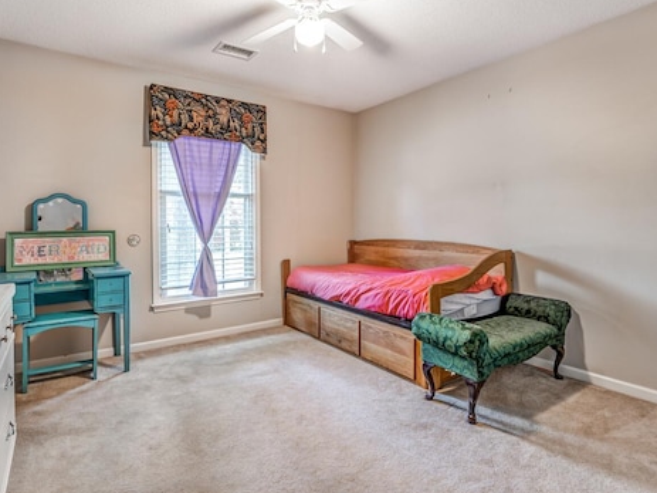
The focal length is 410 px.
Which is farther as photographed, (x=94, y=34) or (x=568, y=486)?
(x=94, y=34)

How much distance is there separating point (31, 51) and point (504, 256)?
13.4ft

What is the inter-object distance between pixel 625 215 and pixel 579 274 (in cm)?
52

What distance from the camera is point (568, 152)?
3041 mm

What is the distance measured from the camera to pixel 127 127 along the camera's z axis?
3.57 m

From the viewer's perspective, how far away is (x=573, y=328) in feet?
10.0

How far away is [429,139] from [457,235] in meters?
1.03

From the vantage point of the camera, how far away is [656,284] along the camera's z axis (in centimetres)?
264

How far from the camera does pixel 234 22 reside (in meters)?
2.77

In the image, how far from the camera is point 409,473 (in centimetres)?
196

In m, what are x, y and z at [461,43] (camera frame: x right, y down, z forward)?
(1.03, -1.57, 3.08)

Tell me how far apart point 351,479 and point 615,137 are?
2748mm

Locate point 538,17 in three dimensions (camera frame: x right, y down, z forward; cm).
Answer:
(143, -156, 270)

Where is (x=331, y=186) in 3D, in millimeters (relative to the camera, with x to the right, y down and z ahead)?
(37, -728, 4902)

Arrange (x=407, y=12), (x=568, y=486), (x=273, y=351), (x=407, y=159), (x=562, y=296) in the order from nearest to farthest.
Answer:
1. (x=568, y=486)
2. (x=407, y=12)
3. (x=562, y=296)
4. (x=273, y=351)
5. (x=407, y=159)

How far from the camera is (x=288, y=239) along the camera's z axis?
15.1 feet

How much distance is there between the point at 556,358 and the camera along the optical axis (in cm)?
303

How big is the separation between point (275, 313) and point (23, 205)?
2482 mm

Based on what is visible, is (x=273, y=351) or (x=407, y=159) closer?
(x=273, y=351)

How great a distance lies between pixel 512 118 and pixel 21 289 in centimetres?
389

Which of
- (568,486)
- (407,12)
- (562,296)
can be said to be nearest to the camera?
(568,486)

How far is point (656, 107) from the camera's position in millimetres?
2578

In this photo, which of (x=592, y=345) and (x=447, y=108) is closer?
(x=592, y=345)
